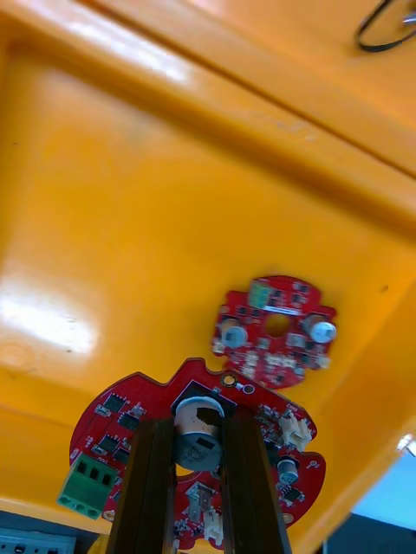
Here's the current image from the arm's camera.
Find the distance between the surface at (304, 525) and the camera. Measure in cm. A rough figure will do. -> 26
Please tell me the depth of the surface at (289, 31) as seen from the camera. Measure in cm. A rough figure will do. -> 19
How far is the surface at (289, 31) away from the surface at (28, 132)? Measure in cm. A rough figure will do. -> 16
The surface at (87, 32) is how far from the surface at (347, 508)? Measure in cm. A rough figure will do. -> 33
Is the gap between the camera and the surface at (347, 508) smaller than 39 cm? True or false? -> true
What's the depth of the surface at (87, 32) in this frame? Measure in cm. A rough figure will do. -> 13
